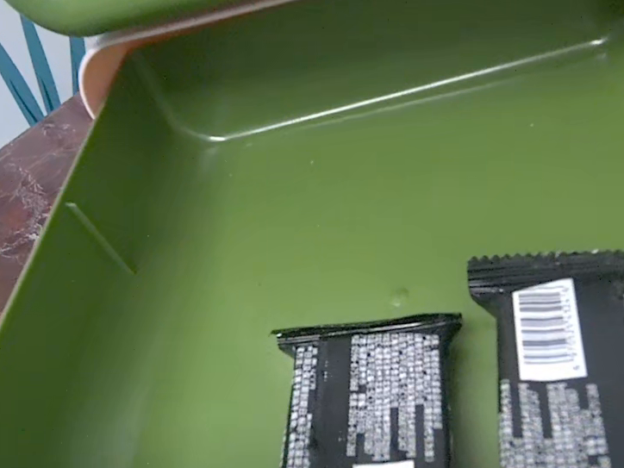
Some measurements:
closer one (point (293, 119), point (523, 290)) ... Point (523, 290)
depth to point (430, 71) ... 22 cm
farther item, point (399, 415) vs point (240, 88) ... Point (240, 88)
true distance point (240, 88) to point (293, 119) ... 2 cm
point (311, 460) depth ... 14 cm
point (397, 367) depth (from camera) ... 15 cm
